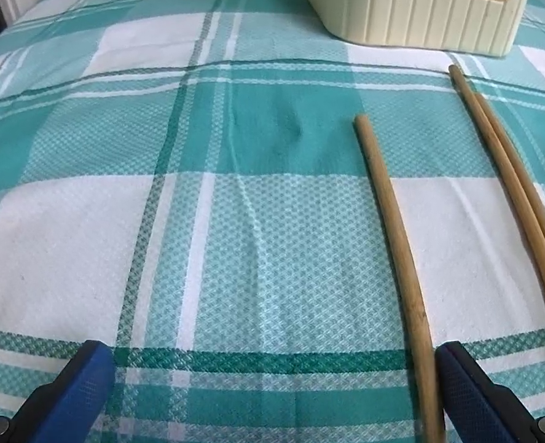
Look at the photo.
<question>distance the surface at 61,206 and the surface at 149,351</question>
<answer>roughly 7.9 cm</answer>
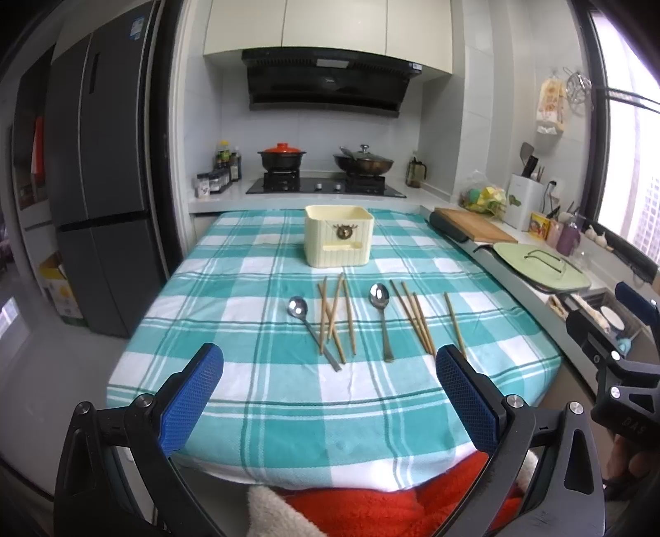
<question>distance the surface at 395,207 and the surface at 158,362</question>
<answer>roughly 101.8 cm</answer>
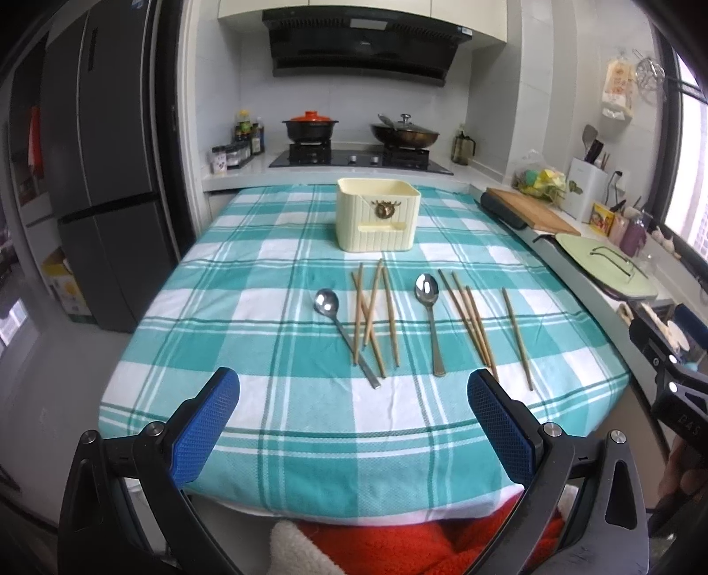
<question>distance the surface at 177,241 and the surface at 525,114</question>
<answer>roughly 153.0 cm</answer>
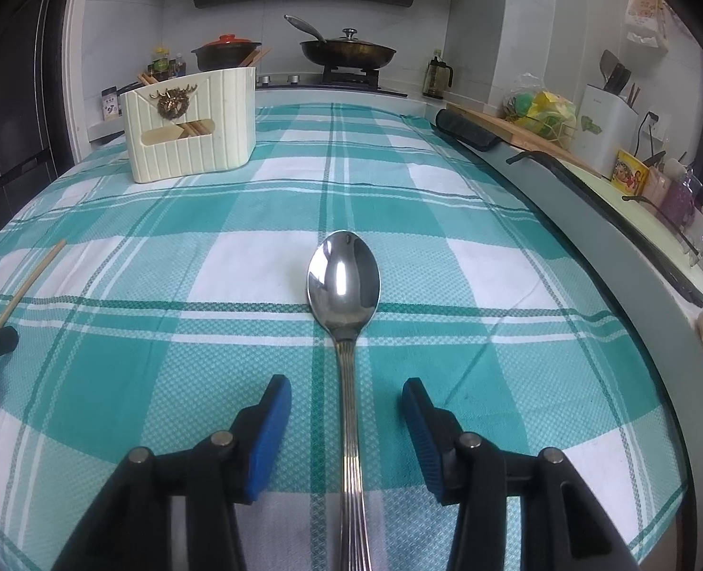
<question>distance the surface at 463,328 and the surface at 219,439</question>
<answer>roughly 13.5 cm</answer>
